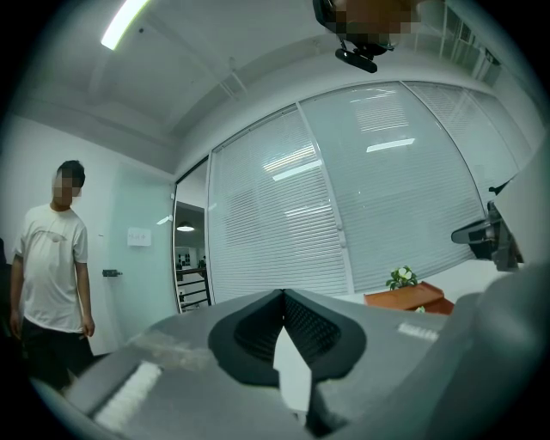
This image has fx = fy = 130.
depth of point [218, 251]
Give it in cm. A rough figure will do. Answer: 105 cm
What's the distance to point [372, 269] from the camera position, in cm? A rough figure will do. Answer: 57 cm
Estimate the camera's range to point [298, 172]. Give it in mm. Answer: 843 mm
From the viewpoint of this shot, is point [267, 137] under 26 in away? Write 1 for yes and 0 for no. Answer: 0
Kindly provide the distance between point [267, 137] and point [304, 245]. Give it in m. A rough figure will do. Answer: 0.95 m
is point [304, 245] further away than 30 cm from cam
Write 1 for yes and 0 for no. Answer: 1
